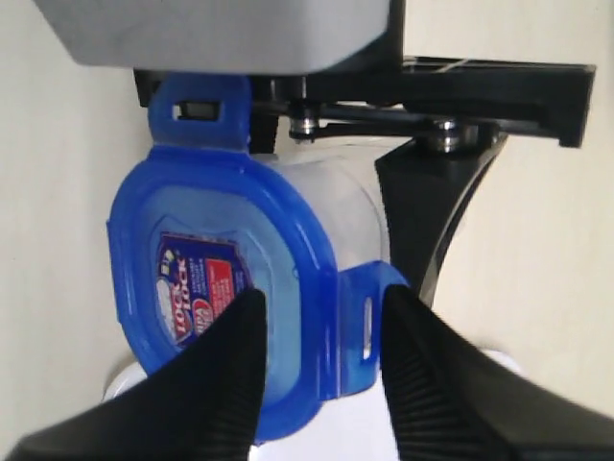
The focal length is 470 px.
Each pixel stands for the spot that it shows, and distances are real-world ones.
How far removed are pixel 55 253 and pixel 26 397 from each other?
3.22 inches

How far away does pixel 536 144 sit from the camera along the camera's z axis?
314 millimetres

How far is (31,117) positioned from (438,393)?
10.12 inches

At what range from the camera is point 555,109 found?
0.108 m

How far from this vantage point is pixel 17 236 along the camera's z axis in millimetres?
257

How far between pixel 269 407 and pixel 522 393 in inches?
2.93

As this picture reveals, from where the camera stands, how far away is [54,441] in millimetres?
54

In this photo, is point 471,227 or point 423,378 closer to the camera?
point 423,378

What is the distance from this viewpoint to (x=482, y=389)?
7.0 cm

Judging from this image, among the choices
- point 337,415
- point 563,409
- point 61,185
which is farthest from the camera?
point 337,415

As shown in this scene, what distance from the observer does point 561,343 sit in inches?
12.85

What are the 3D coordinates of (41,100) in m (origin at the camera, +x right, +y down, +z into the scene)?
(-0.139, -0.059, 0.252)

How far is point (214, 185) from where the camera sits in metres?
0.122

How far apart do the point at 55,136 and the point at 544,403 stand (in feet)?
0.858

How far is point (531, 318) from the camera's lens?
32.0cm

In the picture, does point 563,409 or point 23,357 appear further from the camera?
point 23,357

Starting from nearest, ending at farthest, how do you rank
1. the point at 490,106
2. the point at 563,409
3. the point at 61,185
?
the point at 563,409
the point at 490,106
the point at 61,185

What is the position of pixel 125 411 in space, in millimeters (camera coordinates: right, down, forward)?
(-24, 26, 63)

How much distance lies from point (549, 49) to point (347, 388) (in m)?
0.286

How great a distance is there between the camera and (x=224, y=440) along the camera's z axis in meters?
0.069

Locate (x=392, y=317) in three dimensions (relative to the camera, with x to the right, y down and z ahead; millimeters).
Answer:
(19, 23, 101)

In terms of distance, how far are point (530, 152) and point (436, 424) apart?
28.3 centimetres
